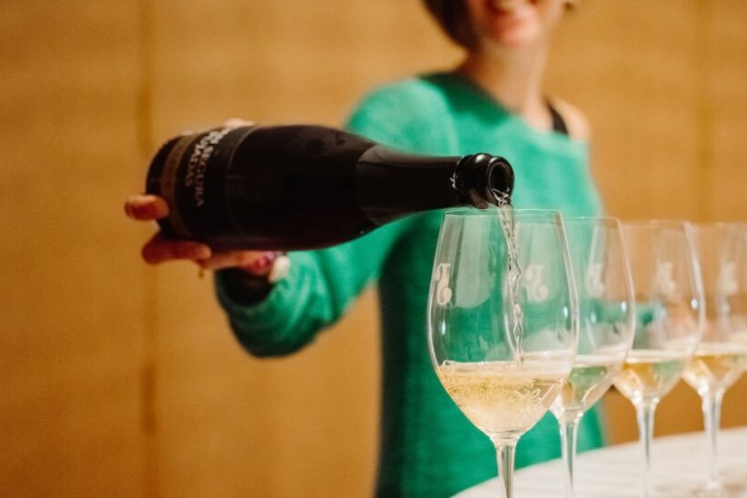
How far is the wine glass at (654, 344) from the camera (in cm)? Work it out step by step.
Opposite edges: (662, 221), (650, 497)
True span ≈ 25.6 cm
Span in pixels = √((662 - 650)² + (497 - 221)²) = 276 px
Focal length ≈ 990 px
Distance = focal length · true span / span in pixels = 990 · 25.6 / 276 = 91.8 cm
